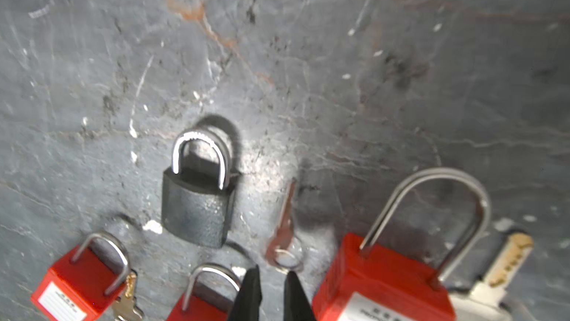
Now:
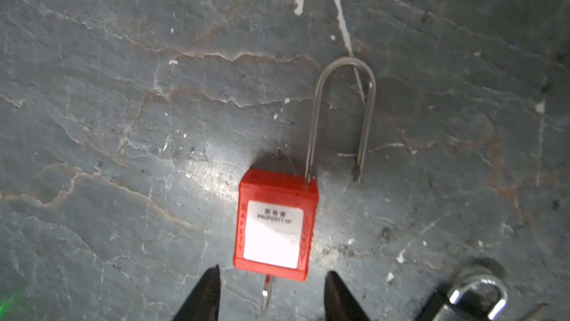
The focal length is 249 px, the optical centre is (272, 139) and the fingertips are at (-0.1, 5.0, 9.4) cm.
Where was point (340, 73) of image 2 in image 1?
out of view
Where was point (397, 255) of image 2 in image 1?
[128, 129]
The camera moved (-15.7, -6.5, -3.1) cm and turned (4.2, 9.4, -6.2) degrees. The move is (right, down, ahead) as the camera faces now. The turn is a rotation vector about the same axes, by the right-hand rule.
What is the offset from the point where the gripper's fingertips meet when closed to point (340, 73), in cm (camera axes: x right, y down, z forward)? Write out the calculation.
Same point in image 1: out of view, so can't triangulate
Estimated depth ≈ 12.1 cm
Right of the camera ≈ 3.3 cm
Down from the camera ≈ -3.0 cm
Offset = (right, down, depth) - fingertips = (3.3, -3.0, 12.1) - (-0.1, 5.0, 9.4) = (3.4, -8.0, 2.7) cm
Between the fingers? no
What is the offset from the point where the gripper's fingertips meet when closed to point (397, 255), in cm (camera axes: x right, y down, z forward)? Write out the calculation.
Same point in image 1: (128, 129)
Lens distortion: small
With the camera's turn undone = (128, 129) rotated by (-4.2, -9.4, 6.2) degrees = (69, 127)
Shift in x = 69 - 397 = -328 px
Pixels from centre = 69 - 272 = -203 px
Depth = (focal length × move right - pixels from centre × move ahead) / shift = (249 × (-15.7) - (-203) × (-3.1)) / (-328) = (-3909.3 - 629.3) / (-328) = -4538.6 / (-328) = 13.8 cm
Right of the camera ≈ 7.0 cm
Down from the camera ≈ 6.1 cm
Offset = (right, down, depth) - fingertips = (7.0, 6.1, 13.8) - (-0.1, 5.0, 9.4) = (7.1, 1.1, 4.4) cm
Between the fingers? no
